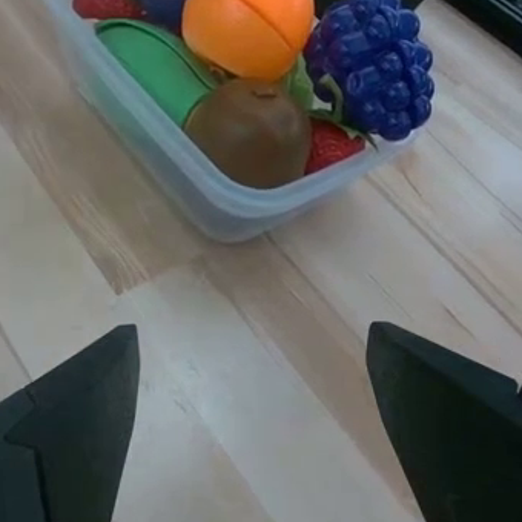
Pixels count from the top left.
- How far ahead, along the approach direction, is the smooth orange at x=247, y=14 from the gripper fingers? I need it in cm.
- about 11.0 centimeters
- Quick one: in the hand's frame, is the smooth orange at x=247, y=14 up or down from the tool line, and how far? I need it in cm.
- up 7.5 centimeters
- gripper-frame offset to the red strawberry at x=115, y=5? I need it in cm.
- left 5.5 centimeters; up 8.5 centimeters; forward 16.8 centimeters
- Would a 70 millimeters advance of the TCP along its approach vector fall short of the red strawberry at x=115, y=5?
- yes
